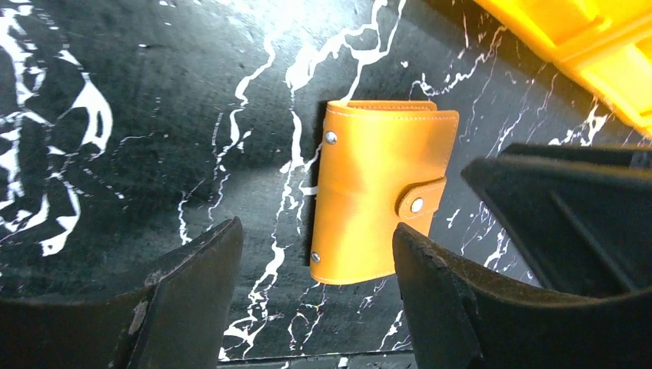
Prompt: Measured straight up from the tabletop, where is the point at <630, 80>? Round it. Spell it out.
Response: Four centimetres.

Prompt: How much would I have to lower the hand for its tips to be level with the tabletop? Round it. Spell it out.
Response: Four centimetres.

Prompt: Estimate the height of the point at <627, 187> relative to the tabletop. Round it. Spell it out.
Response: Ten centimetres.

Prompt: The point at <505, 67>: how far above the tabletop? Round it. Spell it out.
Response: Zero centimetres.

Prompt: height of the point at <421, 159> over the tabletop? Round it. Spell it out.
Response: Two centimetres.

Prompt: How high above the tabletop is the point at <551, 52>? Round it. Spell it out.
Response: Three centimetres.

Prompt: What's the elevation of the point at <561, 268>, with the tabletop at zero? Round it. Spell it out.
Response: Ten centimetres.

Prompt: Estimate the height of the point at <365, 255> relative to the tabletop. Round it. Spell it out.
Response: Two centimetres.

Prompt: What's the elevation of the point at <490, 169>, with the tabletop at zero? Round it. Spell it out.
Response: Six centimetres.

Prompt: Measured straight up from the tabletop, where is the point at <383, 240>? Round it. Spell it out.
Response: Two centimetres.

